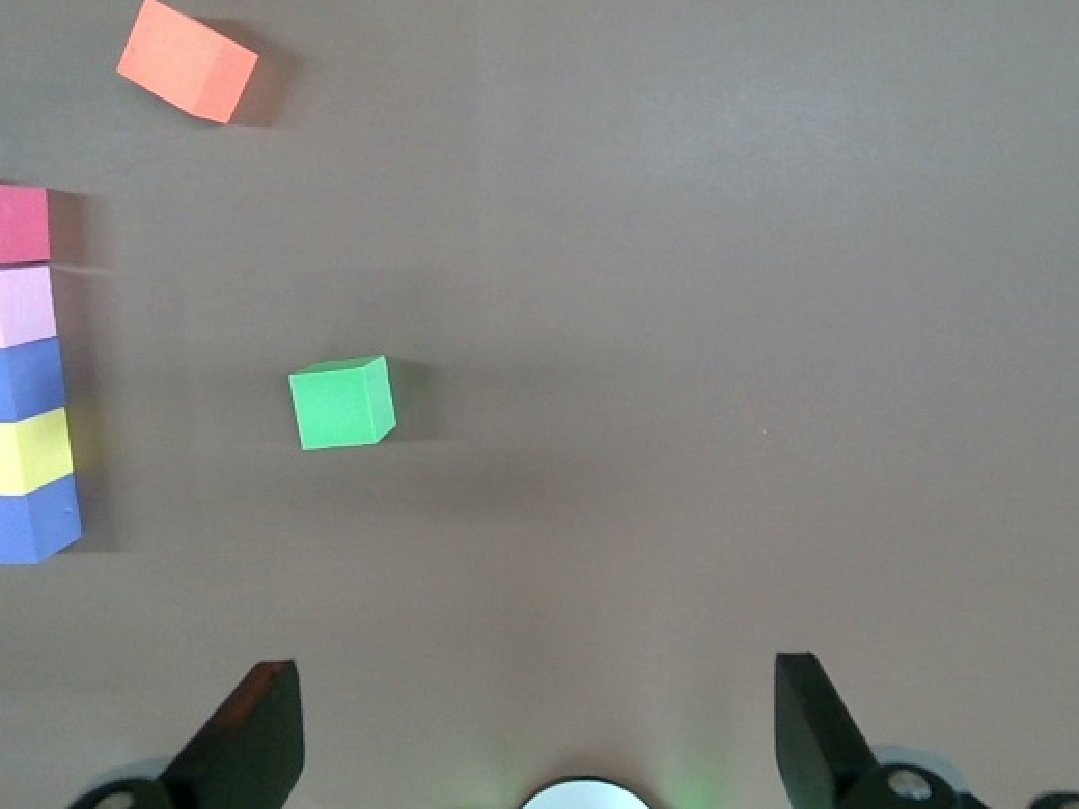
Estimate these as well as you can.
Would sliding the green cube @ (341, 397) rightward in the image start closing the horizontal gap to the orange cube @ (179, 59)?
No.

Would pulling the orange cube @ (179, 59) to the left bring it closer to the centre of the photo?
No.

